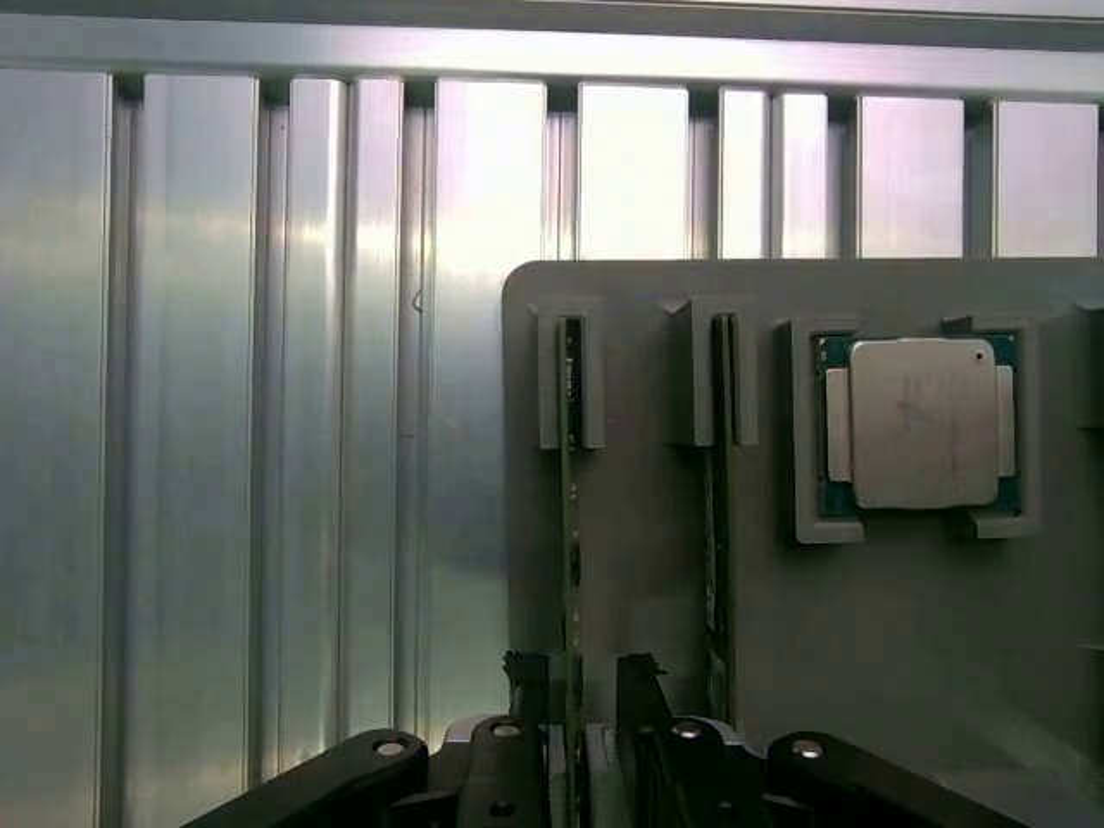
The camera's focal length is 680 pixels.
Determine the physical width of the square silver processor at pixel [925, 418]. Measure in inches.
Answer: 1.5 inches
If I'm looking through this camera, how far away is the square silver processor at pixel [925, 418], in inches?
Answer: 6.6 inches
